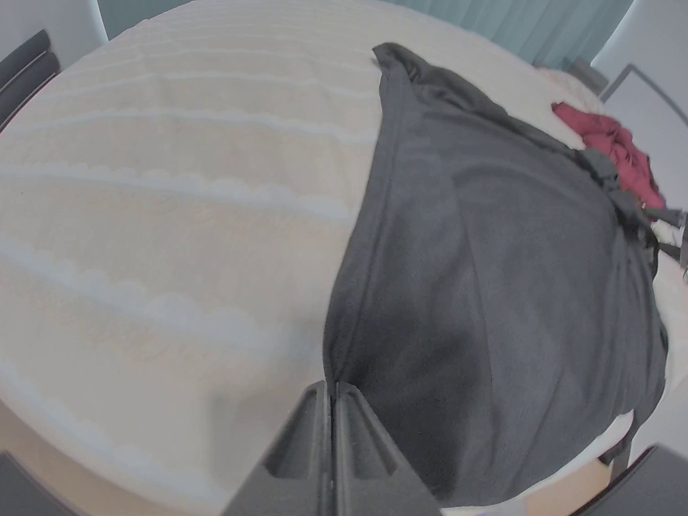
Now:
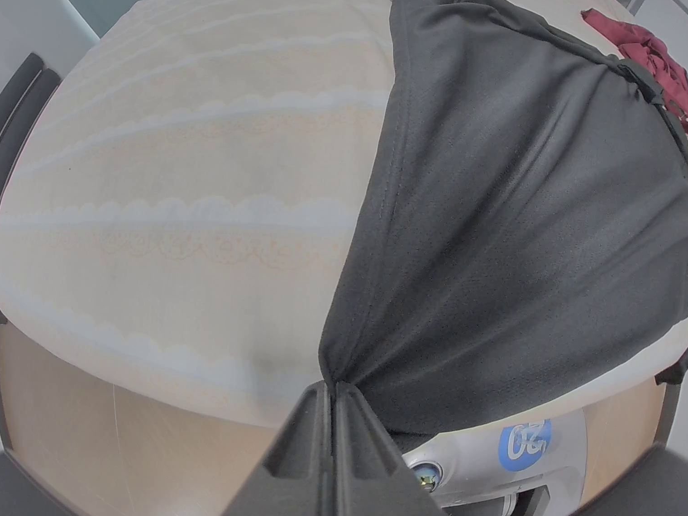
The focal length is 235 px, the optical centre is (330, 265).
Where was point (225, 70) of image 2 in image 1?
[181, 136]
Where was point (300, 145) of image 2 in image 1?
[226, 245]
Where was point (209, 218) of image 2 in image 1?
[127, 306]
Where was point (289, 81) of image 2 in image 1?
[236, 166]
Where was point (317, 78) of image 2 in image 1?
[263, 168]
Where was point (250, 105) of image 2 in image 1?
[191, 185]
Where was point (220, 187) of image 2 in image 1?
[143, 274]
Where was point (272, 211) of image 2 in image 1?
[186, 315]
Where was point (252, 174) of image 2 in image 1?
[175, 268]
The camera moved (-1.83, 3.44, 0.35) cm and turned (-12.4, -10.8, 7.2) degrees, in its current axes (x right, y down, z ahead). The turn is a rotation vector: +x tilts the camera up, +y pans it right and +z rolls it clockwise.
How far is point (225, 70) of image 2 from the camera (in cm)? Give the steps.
Match in image 1: (181, 136)
Lens distortion: too large to triangulate
Depth ≈ 14.0 cm
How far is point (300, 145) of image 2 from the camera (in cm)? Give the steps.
Match in image 1: (226, 245)
Lens distortion: too large to triangulate
Depth ≈ 11.8 cm
